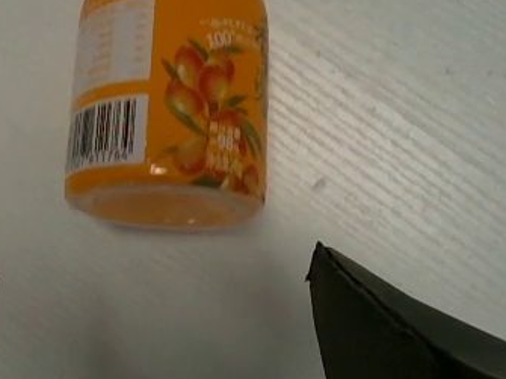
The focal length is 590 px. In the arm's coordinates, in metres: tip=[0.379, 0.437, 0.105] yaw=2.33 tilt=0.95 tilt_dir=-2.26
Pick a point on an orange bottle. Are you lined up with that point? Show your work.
Orange bottle: at (166, 144)
Where the gripper would land if lowered vertically: (194, 249)
Offset right in the image ~ 0.001 m
Offset up in the image ~ 0.030 m
Image right, in the arm's axes = (cos(yaw), sin(yaw)) = (cos(2.33), sin(2.33)) = (-0.688, 0.725)
Image up, in the arm's axes = (-sin(yaw), cos(yaw)) = (-0.725, -0.688)
Move = offset right * image right + offset up * image up = 0.001 * (-0.688, 0.725) + 0.030 * (-0.725, -0.688) = (-0.022, -0.020) m
Target = tip + move = (0.379, 0.437) + (-0.022, -0.020) = (0.357, 0.417) m
Length of the move = sqrt((-0.022)**2 + (-0.020)**2) = 0.030 m
Lined up (within 0.02 m)? 0.030 >= 0.02, so no
